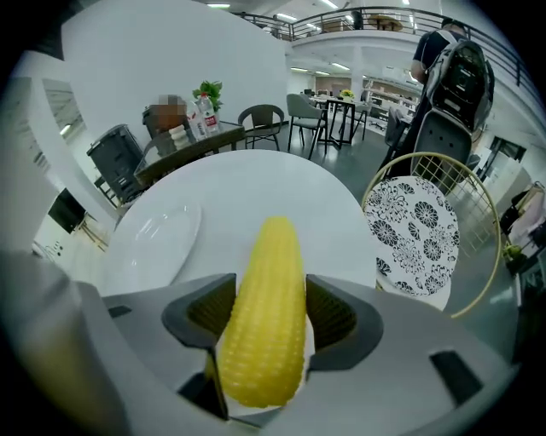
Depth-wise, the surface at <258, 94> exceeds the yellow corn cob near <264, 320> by eighty-one inches.
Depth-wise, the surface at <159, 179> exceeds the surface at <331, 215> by fourteen inches.
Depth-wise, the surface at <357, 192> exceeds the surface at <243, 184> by thirty-eight inches.
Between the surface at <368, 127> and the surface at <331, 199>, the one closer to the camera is the surface at <331, 199>.
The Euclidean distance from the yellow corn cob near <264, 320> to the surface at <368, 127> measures one hundred eighty-seven inches.
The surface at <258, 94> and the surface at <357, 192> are one hundred eight inches apart.
